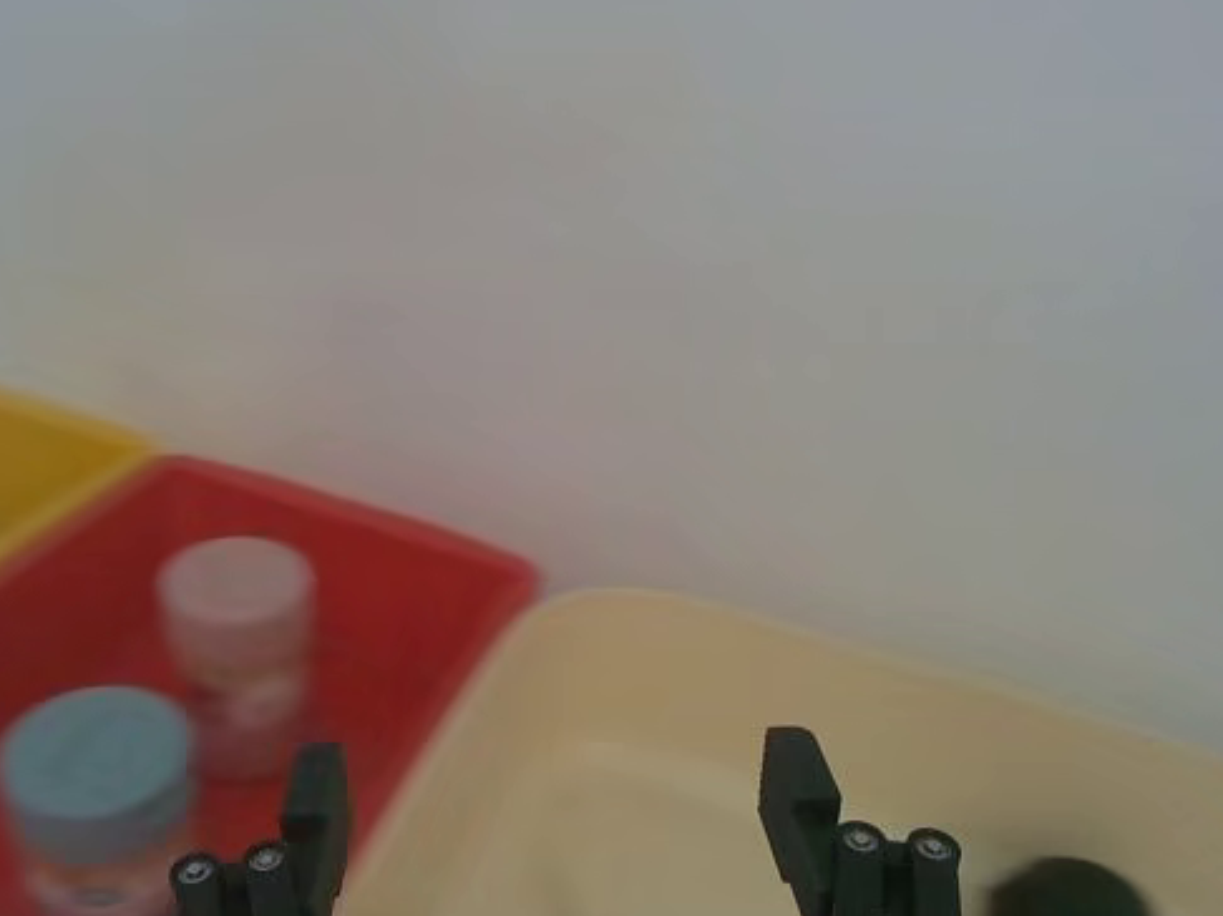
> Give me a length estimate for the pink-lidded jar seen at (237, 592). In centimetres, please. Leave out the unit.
9.0
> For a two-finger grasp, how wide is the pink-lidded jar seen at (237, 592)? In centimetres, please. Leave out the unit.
4.7
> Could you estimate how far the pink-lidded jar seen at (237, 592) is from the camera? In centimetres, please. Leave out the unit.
34.1
